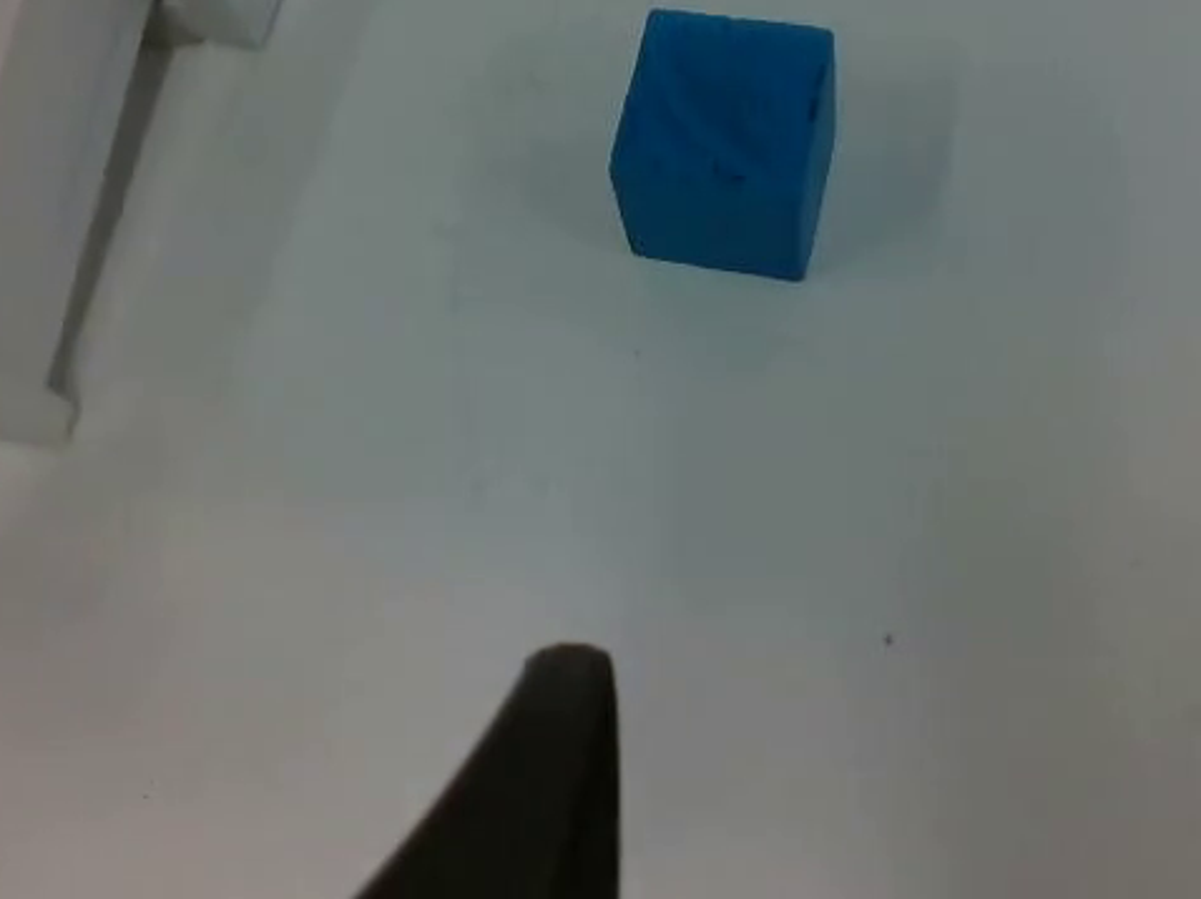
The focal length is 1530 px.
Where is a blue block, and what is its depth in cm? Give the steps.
Position in the image: (727, 126)
Opposite edges: (704, 264), (742, 21)
Size in the image = √((742 - 704)² + (264 - 21)²) = 246 px
Actual size ≈ 6.6 cm
Depth = focal length · actual size / size in the image = 1530 · 6.6 / 246 = 41.0 cm
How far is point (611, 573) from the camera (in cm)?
39.1
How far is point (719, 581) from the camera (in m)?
0.387
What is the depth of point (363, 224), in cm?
43.9
